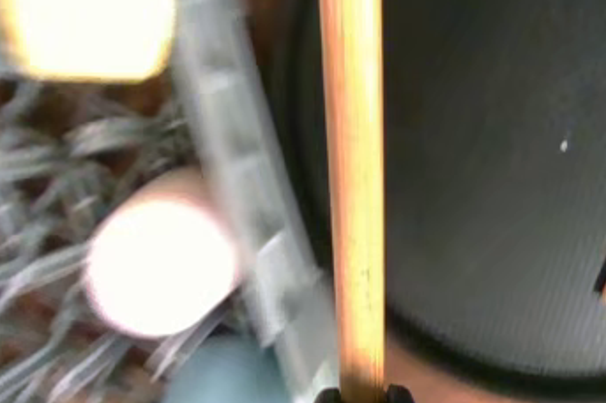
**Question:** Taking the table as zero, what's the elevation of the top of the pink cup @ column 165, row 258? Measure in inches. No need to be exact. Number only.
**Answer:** 4

